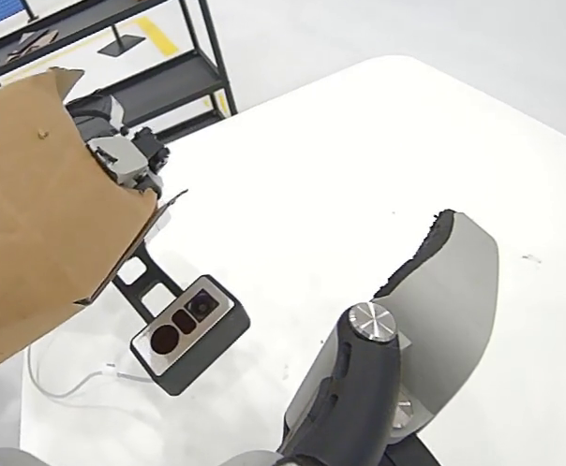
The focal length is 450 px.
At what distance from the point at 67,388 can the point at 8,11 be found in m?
4.124

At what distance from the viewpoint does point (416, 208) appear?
1.597ft

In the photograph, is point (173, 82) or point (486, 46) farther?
point (486, 46)

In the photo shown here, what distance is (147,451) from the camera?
1.162 feet

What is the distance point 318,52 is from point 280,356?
6.443 feet

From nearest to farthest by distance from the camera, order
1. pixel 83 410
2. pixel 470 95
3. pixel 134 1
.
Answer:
pixel 83 410, pixel 470 95, pixel 134 1

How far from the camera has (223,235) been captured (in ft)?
1.658

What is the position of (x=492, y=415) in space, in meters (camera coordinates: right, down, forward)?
(0.134, 0.123, 0.350)

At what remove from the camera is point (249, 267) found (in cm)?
46.8

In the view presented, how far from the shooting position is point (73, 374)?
1.344 feet

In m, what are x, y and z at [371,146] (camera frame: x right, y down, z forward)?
(0.095, -0.098, 0.564)

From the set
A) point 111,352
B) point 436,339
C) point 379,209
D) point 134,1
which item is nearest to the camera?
point 436,339

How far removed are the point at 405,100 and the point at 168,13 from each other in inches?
113.20

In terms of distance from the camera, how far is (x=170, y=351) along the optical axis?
0.254 m

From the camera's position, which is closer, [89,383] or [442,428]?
[442,428]

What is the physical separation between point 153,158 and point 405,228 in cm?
29.8

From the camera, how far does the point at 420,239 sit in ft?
1.513

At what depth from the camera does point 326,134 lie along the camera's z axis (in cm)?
59.6

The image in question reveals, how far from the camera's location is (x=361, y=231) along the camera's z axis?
1.569 ft

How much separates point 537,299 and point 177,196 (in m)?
0.371

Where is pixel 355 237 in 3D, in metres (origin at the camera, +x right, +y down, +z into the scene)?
(0.063, 0.007, 0.474)
